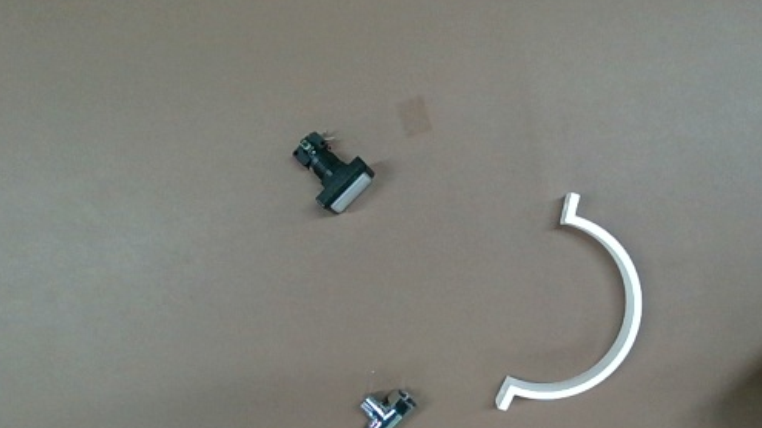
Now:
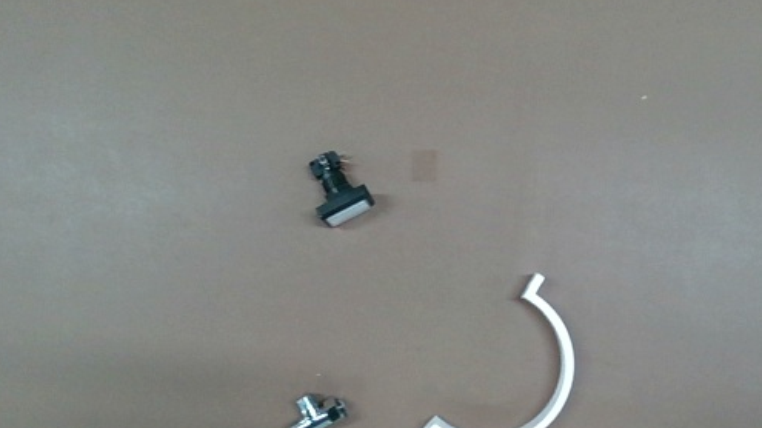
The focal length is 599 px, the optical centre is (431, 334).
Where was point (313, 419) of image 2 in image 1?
[382, 419]
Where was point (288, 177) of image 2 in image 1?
[276, 176]
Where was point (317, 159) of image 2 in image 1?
[300, 146]
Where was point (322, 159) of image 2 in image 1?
[305, 144]
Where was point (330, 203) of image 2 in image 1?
[328, 189]
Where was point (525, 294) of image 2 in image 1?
[564, 219]
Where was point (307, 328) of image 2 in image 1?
[346, 327]
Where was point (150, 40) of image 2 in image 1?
[86, 78]
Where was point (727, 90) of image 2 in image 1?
out of view
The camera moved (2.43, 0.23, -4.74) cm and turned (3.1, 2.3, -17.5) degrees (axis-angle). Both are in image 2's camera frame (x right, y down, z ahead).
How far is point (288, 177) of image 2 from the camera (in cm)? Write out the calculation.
Same point in image 1: (276, 176)
Lens distortion: small
With the camera's turn undone = (276, 176) rotated by (-3.1, -2.3, 17.5) degrees = (303, 166)
Parallax in x = 303 − 288 = 15 px
Pixels from centre = 303 − 431 = -128 px
Depth = (focal length × move right − pixels from centre × move ahead) / parallax = (599 × 2.43 − (-128) × (-4.74)) / 15 = (1455.57 − 606.72) / 15 = 848.85 / 15 = 56.6 cm
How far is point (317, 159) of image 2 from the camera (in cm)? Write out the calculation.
Same point in image 1: (300, 146)
Lens distortion: small
With the camera's turn undone = (300, 146) rotated by (-3.1, -2.3, 17.5) degrees = (335, 146)
Parallax in x = 335 − 317 = 18 px
Pixels from centre = 335 − 431 = -96 px
Depth = (focal length × move right − pixels from centre × move ahead) / parallax = (599 × 2.43 − (-96) × (-4.74)) / 18 = (1455.57 − 455.04) / 18 = 1000.53 / 18 = 55.6 cm
